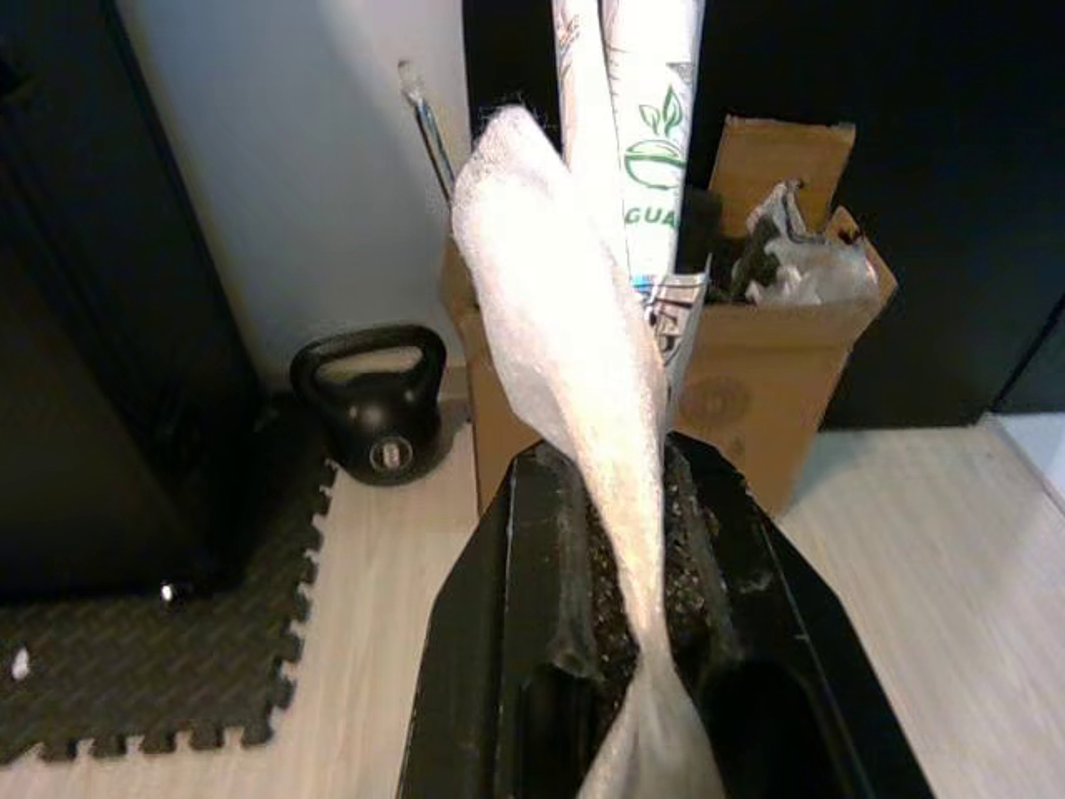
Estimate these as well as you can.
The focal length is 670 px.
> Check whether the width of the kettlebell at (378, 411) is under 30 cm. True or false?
true
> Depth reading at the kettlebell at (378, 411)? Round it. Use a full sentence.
The range from the camera to the kettlebell at (378, 411) is 91 cm.
